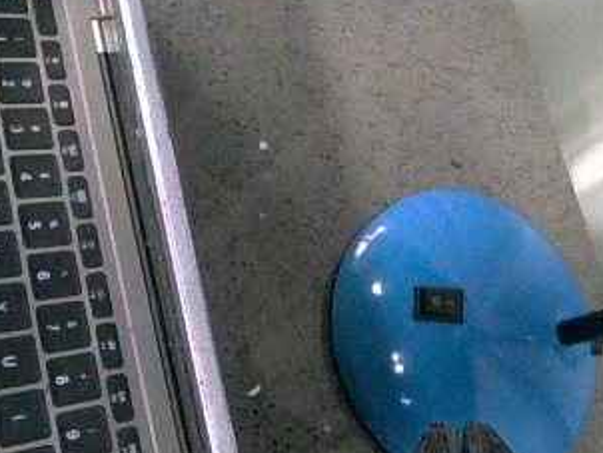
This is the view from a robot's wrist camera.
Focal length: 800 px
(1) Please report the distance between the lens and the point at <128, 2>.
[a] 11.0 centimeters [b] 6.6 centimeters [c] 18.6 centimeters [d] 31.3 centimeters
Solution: c
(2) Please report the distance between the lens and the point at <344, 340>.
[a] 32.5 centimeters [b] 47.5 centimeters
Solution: a
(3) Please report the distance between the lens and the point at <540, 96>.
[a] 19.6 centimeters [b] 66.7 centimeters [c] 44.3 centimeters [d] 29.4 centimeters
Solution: c
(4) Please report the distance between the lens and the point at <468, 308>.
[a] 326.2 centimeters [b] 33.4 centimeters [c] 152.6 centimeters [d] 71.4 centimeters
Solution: b
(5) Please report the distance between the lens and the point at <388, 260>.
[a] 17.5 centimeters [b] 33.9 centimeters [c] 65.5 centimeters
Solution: b
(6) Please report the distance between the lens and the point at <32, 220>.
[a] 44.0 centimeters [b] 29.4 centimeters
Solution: b
